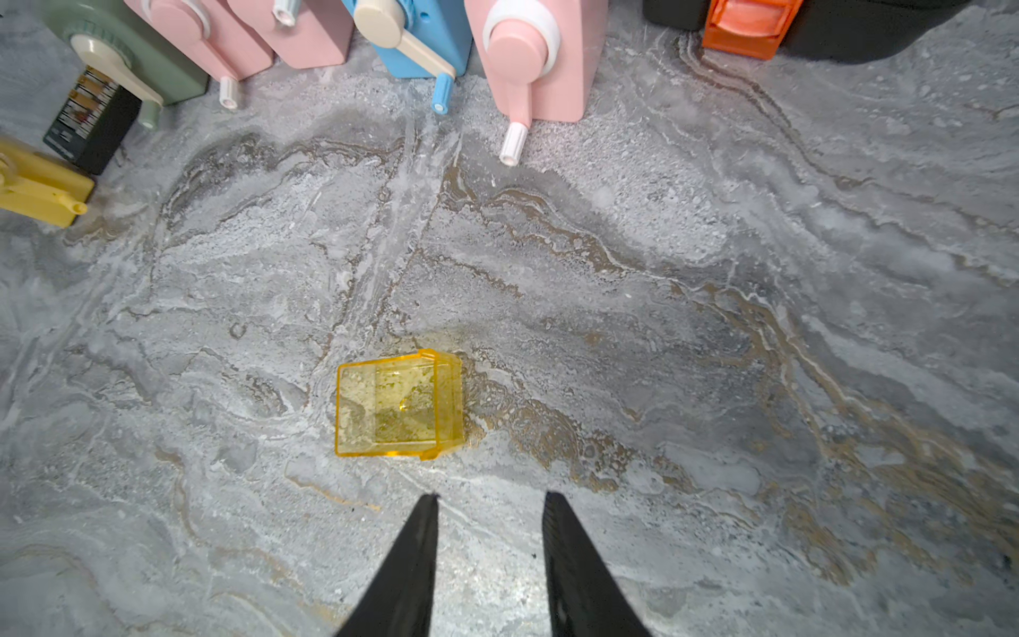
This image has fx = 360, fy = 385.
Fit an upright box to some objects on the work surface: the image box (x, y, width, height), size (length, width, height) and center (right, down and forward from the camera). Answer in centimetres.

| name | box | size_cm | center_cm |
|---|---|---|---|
| yellow transparent plastic box | [336, 349, 128, 111] | [8.1, 5.2, 1.8] | [-6.5, 4.5, 19.6] |

